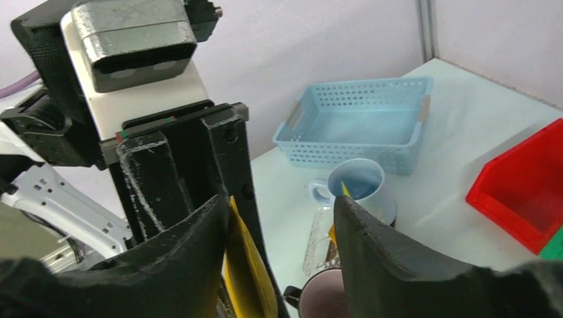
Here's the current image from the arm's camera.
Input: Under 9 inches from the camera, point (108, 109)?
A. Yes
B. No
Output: A
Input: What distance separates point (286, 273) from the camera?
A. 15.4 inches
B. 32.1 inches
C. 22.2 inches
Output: C
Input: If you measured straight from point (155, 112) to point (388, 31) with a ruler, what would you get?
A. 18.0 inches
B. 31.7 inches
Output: B
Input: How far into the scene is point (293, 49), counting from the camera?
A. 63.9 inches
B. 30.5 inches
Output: B
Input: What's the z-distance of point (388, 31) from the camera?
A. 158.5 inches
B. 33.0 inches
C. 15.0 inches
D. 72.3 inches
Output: B
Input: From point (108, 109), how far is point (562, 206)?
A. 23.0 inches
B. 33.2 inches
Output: A
